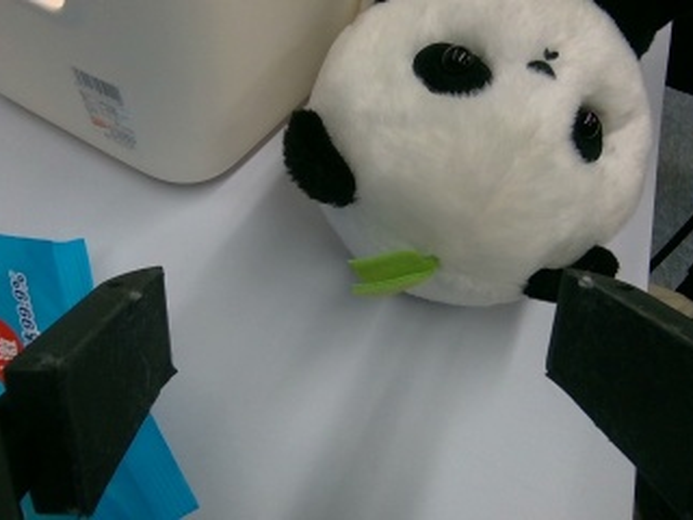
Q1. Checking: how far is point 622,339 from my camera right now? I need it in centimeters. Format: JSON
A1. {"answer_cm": 8.1}

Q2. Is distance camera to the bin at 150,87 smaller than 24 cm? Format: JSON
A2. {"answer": true}

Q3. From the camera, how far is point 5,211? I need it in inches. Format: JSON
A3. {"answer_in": 8.5}

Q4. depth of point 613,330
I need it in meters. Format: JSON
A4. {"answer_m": 0.083}

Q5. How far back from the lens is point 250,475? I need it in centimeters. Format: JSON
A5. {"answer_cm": 17.1}

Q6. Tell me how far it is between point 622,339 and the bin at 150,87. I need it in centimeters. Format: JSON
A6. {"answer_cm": 17.4}

